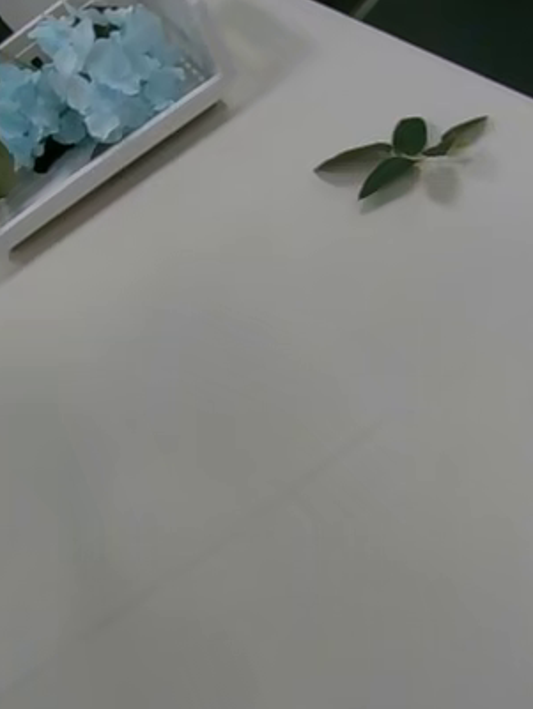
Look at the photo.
the surface at (342, 319) distance to camera = 53 cm
farthest of the surface at (101, 350) and the blue flowers near (82, 80) = The blue flowers near (82, 80)
nearer the camera, the surface at (98, 557) or the surface at (227, 306) = The surface at (98, 557)
the surface at (89, 693) depth = 43 cm
the surface at (147, 191) distance to camera = 77 cm
measured depth of the surface at (393, 439) = 45 cm
distance from the blue flowers near (82, 80) to the surface at (227, 306) = 34 cm
spatial distance the surface at (342, 319) to the surface at (101, 350) = 23 cm
